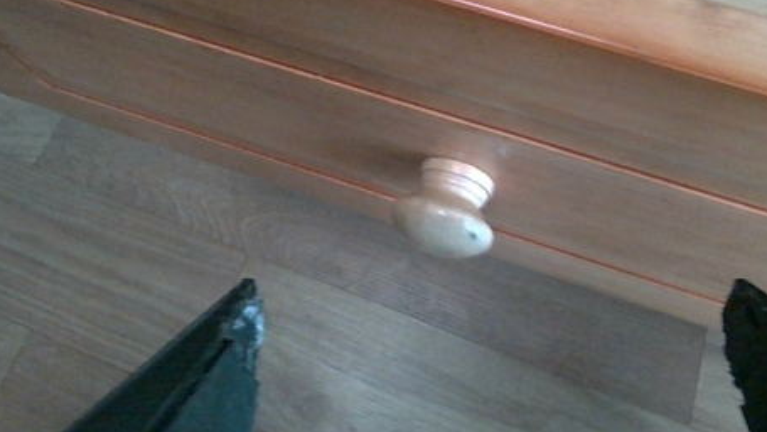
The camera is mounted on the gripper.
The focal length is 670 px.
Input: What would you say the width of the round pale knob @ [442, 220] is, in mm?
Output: 20 mm.
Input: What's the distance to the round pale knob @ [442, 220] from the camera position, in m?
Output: 0.15 m.
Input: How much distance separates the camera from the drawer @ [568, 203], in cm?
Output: 16 cm.
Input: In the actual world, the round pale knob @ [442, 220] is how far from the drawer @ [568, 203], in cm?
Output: 3 cm.
